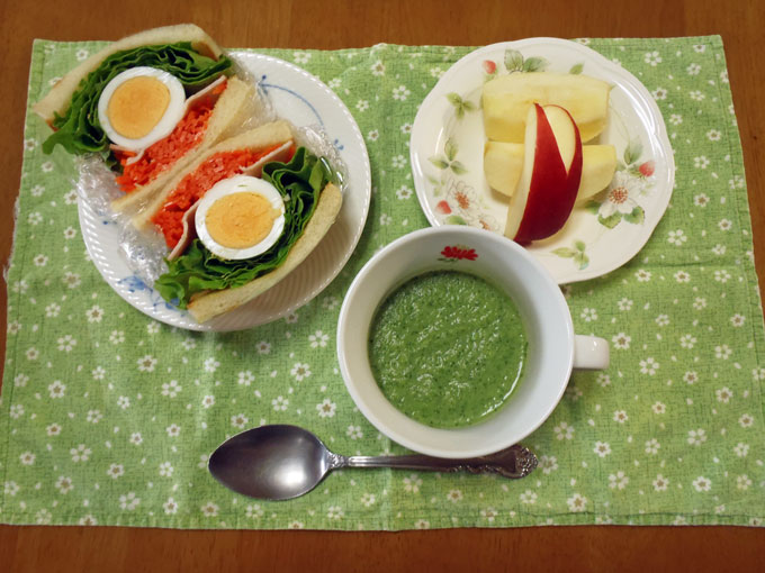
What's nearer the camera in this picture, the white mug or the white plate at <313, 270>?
The white mug.
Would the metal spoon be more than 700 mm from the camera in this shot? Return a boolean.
False
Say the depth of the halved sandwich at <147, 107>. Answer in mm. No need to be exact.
382 mm.
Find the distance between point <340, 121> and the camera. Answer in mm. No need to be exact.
393 mm.
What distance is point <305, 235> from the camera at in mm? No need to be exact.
364 mm.
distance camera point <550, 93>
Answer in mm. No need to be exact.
384 mm.
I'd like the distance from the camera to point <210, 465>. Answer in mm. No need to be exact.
375 mm.
